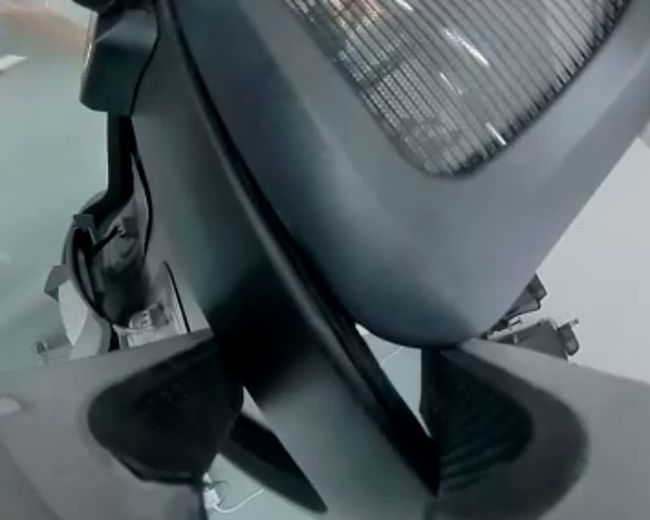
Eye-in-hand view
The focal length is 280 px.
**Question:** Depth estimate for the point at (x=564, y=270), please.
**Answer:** 2.99 m

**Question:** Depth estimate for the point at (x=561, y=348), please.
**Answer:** 2.41 m

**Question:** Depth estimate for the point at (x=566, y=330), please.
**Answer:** 2.45 m

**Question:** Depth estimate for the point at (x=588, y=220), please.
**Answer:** 2.81 m

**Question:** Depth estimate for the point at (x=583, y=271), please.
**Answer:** 2.83 m

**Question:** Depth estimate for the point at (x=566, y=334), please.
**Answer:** 2.43 m

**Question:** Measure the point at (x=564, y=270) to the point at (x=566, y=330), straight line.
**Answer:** 0.99 m

